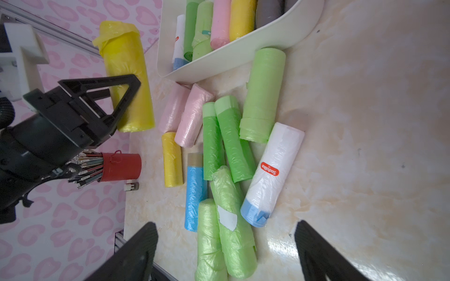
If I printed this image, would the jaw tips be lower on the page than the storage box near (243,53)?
Yes.

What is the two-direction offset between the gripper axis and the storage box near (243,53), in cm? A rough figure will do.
3 cm to the right / 9 cm up.

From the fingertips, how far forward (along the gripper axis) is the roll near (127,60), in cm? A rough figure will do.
16 cm.

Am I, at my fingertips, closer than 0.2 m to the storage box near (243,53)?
No.

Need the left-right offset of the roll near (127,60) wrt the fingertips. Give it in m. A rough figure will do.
0.13 m to the left.

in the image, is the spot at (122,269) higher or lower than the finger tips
Lower.

